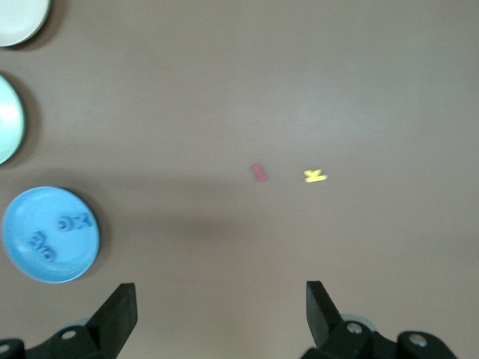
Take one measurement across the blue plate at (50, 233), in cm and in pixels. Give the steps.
True size ≈ 19.5 cm
Edges: (50, 187), (50, 282)
Apparent size = 282 − 187 = 95 px
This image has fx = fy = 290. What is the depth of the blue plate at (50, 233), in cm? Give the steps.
Depth = focal length × true size / apparent size = 290 × 19.5 / 95 = 59.5 cm
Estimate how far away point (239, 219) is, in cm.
55.5
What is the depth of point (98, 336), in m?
0.111
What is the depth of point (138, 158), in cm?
55.7
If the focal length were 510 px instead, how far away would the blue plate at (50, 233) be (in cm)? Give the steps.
Depth = focal length × true size / apparent size = 510 × 19.5 / 95 = 104.7 cm
